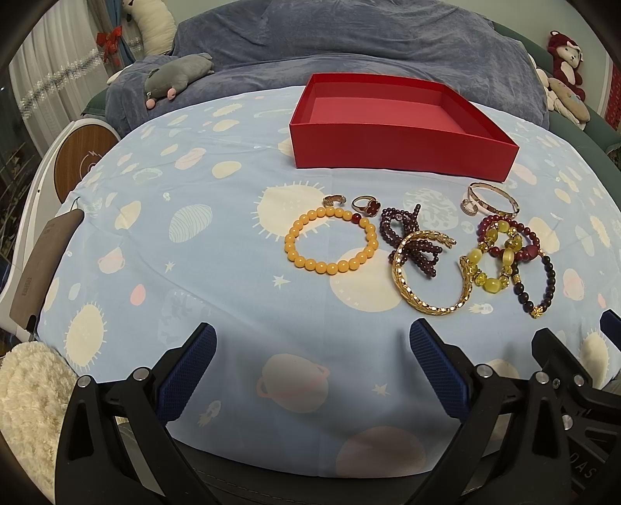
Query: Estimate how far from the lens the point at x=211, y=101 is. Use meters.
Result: 0.46
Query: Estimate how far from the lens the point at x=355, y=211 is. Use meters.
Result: 0.19
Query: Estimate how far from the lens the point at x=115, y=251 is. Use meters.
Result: 0.19
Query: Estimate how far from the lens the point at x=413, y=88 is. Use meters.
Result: 0.32
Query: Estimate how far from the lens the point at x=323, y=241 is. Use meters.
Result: 0.17
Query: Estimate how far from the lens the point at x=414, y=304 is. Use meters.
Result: 0.13
